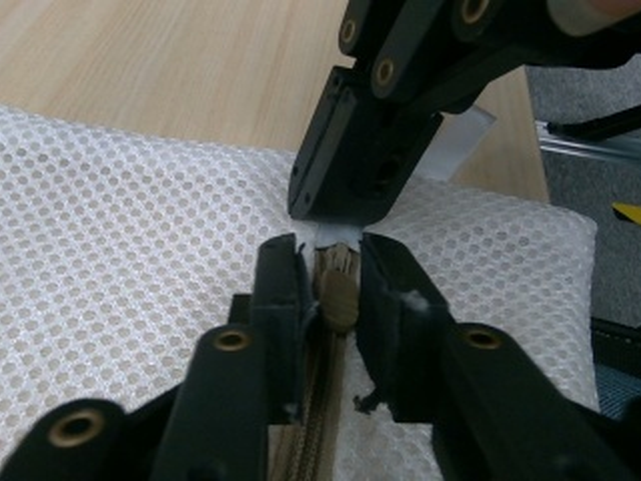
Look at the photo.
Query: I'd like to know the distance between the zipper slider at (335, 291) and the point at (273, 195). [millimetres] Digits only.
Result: 45
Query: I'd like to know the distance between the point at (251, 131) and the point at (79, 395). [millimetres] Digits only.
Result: 94
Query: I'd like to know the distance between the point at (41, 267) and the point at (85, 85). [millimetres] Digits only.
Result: 71
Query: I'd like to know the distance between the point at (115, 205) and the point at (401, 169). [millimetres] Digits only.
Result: 80
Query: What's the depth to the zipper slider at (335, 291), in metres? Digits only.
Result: 0.096
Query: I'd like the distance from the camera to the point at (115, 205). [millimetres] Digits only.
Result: 121
